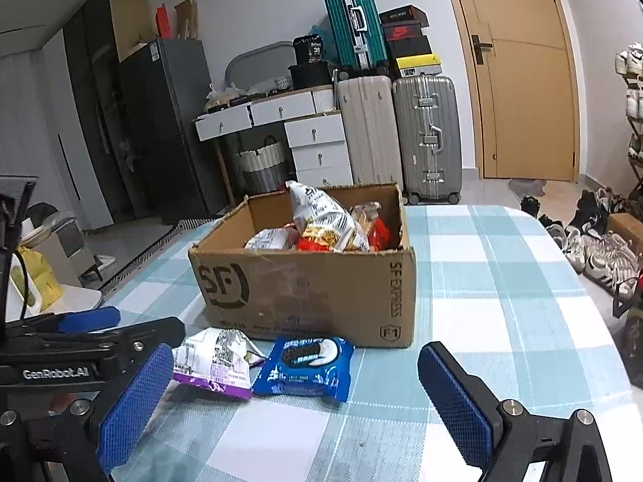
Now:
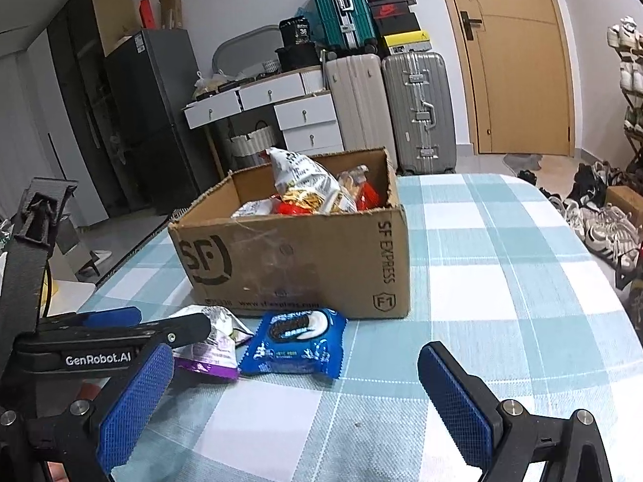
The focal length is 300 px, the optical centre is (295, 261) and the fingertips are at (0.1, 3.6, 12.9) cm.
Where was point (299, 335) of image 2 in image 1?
[310, 361]
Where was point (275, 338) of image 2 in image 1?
[288, 363]
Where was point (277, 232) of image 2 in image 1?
[295, 266]
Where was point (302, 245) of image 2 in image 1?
[317, 278]
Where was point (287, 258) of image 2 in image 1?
[302, 289]
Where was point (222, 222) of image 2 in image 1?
[243, 253]
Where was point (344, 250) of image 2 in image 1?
[357, 286]
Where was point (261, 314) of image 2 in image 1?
[273, 337]
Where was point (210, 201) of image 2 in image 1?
[227, 226]
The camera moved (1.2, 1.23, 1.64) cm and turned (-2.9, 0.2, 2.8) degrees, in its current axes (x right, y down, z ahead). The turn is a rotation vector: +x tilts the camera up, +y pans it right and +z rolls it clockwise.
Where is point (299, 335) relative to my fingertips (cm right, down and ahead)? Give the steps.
In image 1: (310, 361)
Lens distortion: too large to triangulate
Depth by eye ≈ 21.2 cm
Right of the camera = (x - centre x) · depth / focal length = (299 - 295) · 21.2 / 300 = 0.3 cm
Down from the camera = (y - centre y) · depth / focal length = (335 - 261) · 21.2 / 300 = 5.2 cm
From the fingertips = (right, down, depth) - fingertips = (0.3, 5.2, 21.2) - (0.1, 3.6, 12.9) = (0.2, 1.6, 8.3) cm
Between the fingers? no
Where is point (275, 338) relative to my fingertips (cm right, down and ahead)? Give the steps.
In image 1: (288, 363)
Lens distortion: small
Corrected for the turn = (288, 363) rotated by (2.9, -0.2, -2.8) degrees = (292, 347)
Disparity in x = 292 - 275 = 17 px
Pixels from centre = 292 - 295 = -3 px
Depth = (focal length · move right - pixels from centre · move ahead) / disparity = (300 · 1.2 - (-3) · 1.64) / 17 = (360 - (-4.92)) / 17 = 364.92 / 17 = 21.5 cm
Right of the camera = (x - centre x) · depth / focal length = (275 - 295) · 21.5 / 300 = -1.4 cm
Down from the camera = (y - centre y) · depth / focal length = (338 - 261) · 21.5 / 300 = 5.5 cm
From the fingertips = (right, down, depth) - fingertips = (-1.4, 5.5, 21.5) - (0.1, 3.6, 12.9) = (-1.5, 1.9, 8.6) cm
Between the fingers? no
